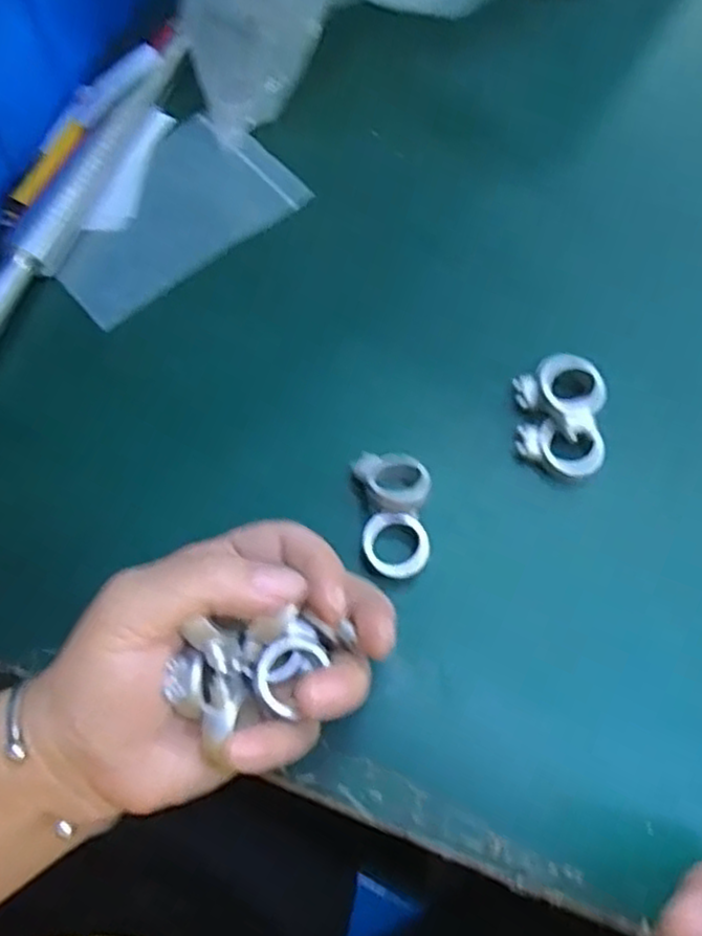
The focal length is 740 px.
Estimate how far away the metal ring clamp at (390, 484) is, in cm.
30.2
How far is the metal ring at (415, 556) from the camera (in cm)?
29.5
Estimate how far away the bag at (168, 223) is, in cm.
36.5
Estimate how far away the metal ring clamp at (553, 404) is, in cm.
31.1
